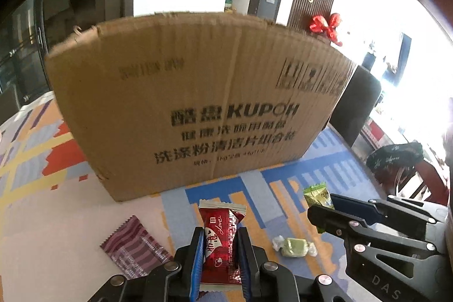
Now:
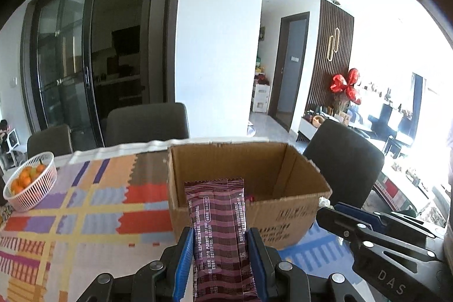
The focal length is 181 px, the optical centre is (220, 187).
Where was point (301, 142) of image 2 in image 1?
hidden
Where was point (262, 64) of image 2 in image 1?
[233, 5]
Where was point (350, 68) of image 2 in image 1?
[332, 12]
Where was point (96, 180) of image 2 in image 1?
[34, 124]
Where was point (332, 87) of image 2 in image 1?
[312, 26]
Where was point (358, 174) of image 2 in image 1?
[351, 99]
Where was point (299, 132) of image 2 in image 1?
hidden
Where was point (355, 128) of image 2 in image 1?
hidden
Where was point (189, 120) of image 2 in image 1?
hidden
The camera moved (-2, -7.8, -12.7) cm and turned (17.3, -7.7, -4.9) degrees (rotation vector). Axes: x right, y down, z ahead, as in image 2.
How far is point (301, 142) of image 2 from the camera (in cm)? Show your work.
Same point in image 1: hidden, so can't triangulate
Depth ≈ 250.2 cm
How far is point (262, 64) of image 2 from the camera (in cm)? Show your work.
Same point in image 1: (233, 5)
Lens distortion: too large to triangulate
Depth ≈ 321.4 cm
